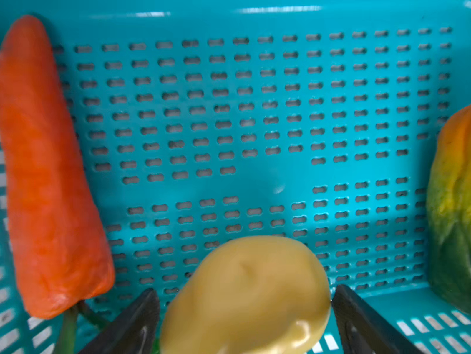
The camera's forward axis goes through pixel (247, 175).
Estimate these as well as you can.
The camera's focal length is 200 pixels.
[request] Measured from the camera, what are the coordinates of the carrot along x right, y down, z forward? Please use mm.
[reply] (-87, 34, 95)
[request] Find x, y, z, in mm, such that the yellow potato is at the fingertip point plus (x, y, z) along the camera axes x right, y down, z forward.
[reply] (4, -3, -8)
